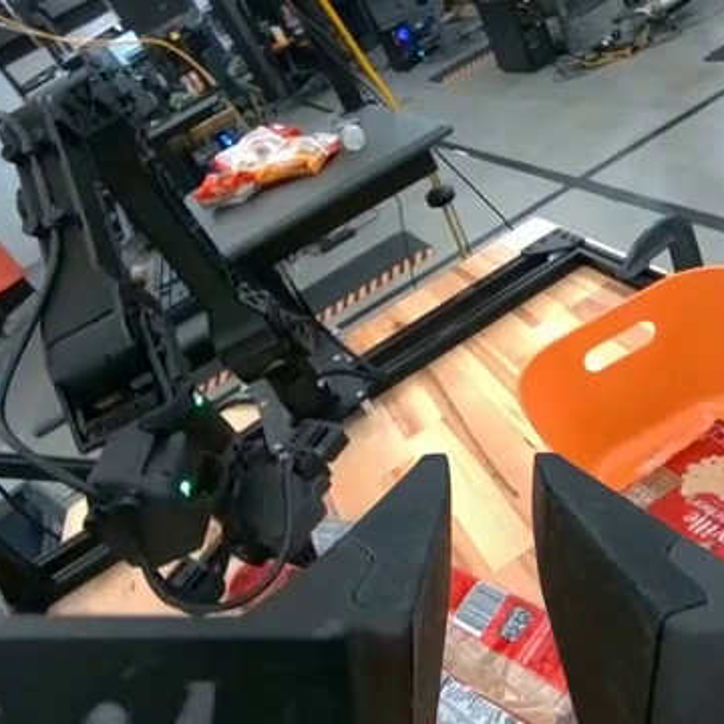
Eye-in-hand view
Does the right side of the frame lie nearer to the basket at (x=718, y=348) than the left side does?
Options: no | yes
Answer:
yes
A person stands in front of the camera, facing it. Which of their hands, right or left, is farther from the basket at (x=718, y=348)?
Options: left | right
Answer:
right
